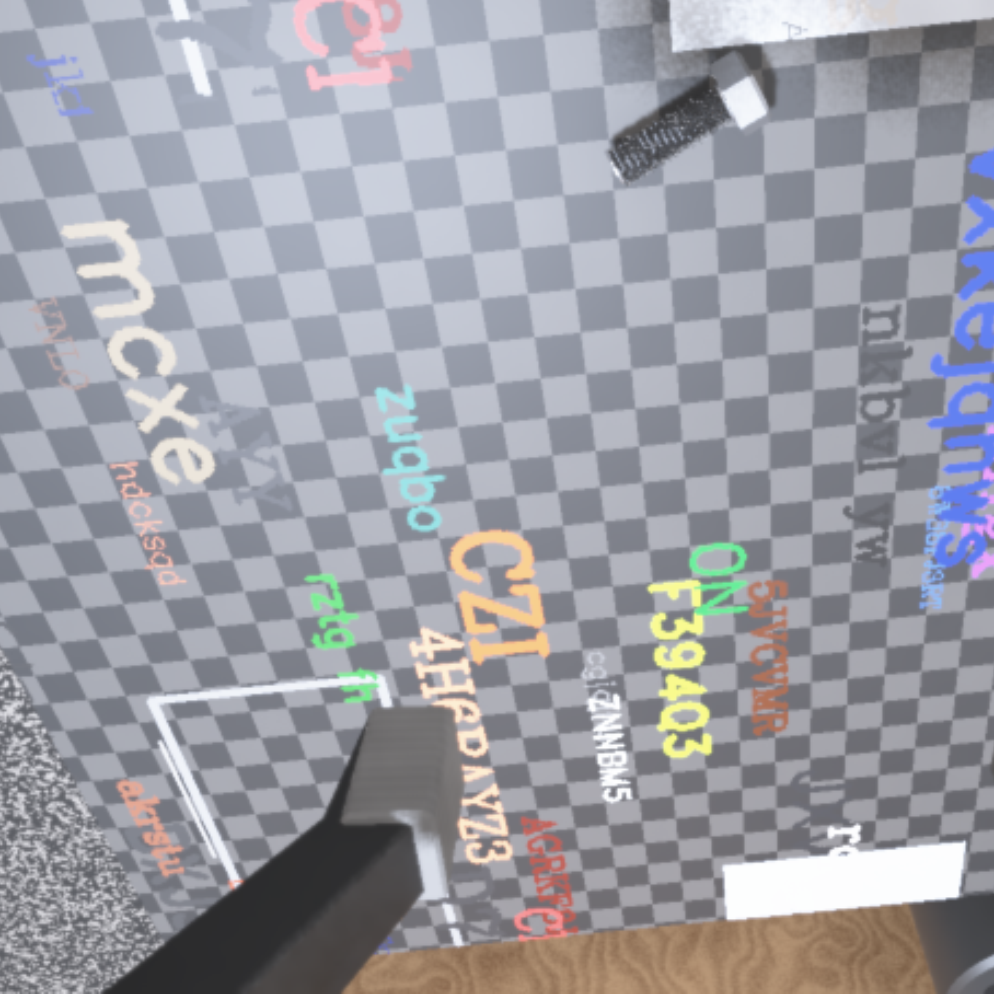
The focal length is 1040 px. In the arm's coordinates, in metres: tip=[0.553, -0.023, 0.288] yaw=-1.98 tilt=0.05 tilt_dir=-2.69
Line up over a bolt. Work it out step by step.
Bolt: at (695, 121)
Where the gripper would land: (636, 206)
Error right in the image ≈ 0.016 m
Error up in the image ≈ 0.026 m
Image right, in the arm's axes = (cos(yaw), sin(yaw)) = (cos(-1.98), sin(-1.98)) = (-0.398, -0.917)
Image up, in the arm's axes = (-sin(yaw), cos(yaw)) = (0.917, -0.398)
Move = error right × image right + error up × image up = 0.016 × (-0.398, -0.917) + 0.026 × (0.917, -0.398) = (0.017, -0.025) m
Goal = tip + move = (0.553, -0.023) + (0.017, -0.025) = (0.570, -0.048) m
Length of the move = √(0.017² + (-0.025)²) = 0.030 m
Lined up to begin with (within 0.02 m)? 0.030 ≥ 0.02, so no
